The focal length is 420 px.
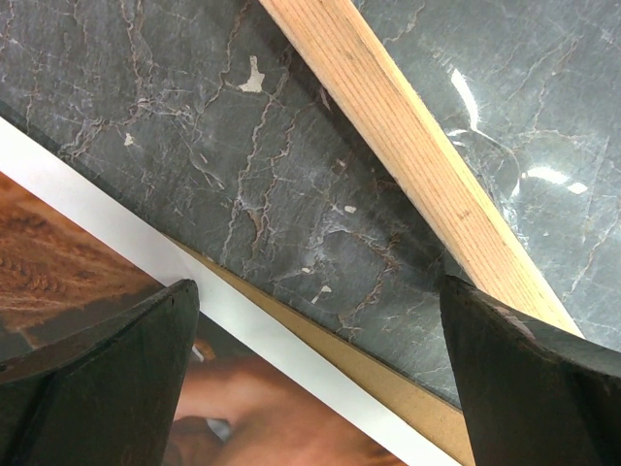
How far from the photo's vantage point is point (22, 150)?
13.9 cm

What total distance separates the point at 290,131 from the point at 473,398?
9.6 cm

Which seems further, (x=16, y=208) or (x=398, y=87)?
(x=16, y=208)

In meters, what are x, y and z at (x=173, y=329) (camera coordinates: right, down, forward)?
(-0.040, 0.028, 0.124)

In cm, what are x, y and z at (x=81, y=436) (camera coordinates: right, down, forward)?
(-4.2, 3.8, 7.8)

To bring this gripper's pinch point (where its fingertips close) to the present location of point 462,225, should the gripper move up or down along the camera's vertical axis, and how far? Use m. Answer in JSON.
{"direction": "up", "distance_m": 0.021}

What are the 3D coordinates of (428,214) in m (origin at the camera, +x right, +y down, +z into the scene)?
(0.035, -0.006, 0.122)

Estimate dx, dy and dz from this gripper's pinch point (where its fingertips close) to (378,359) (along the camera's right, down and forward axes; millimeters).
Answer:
(24, 30, 13)

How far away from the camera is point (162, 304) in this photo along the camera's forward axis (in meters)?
0.117

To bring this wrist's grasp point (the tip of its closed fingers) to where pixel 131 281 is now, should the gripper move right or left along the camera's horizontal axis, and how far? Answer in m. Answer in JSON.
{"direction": "left", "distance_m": 0.067}

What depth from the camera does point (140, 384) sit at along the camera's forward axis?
0.333 feet

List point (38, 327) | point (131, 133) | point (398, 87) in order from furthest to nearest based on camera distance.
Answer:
point (38, 327)
point (131, 133)
point (398, 87)

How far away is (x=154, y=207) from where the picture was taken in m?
0.146

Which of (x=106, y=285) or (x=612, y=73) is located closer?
(x=612, y=73)

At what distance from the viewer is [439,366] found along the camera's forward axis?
0.161 m

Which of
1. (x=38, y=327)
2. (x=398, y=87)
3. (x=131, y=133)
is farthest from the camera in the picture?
(x=38, y=327)

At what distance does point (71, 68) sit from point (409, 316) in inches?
5.56

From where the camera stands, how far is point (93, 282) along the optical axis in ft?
0.505

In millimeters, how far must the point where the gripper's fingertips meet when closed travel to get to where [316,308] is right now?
11

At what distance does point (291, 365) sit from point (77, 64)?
0.126m

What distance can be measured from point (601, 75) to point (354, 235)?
0.298 feet

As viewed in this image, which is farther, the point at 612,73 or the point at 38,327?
the point at 38,327

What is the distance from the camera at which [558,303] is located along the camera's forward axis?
0.139m

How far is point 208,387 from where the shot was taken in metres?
0.167

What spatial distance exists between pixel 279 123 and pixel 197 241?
0.166ft

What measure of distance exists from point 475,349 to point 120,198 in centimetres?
12.3

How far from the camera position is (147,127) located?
13.8 centimetres
